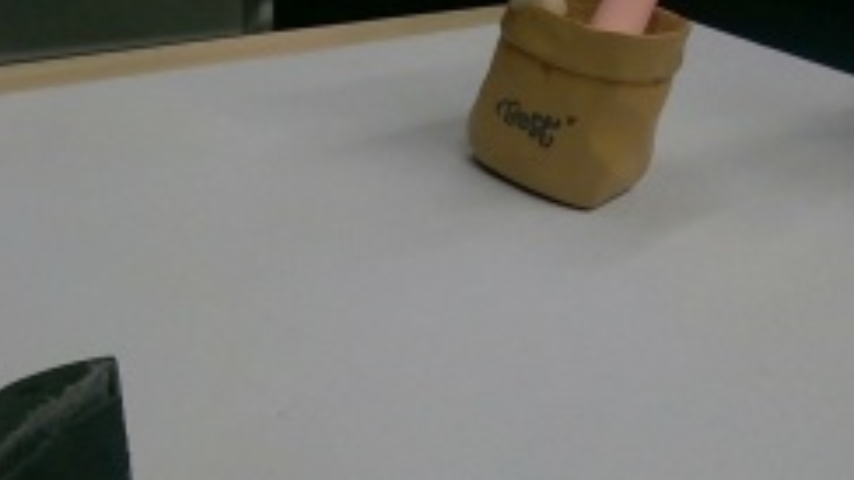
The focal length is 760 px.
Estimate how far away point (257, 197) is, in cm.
30.6
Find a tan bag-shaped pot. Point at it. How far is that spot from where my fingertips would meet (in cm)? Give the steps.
Where the fingertips would meet: pixel (499, 379), depth ≈ 11.2 cm
Tan bag-shaped pot: pixel (575, 82), depth ≈ 30.4 cm
Forward = object depth - fingertip depth = 30.4 - 11.2 = 19.2 cm
Right of the fingertips ≈ 4.9 cm
Down from the fingertips ≈ -10.8 cm
Total distance = √(forward² + right² + down²) = √(19.2² + 4.9² + (-10.8)²) = 22.6 cm
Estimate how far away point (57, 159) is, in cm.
30.7
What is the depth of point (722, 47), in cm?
63.3
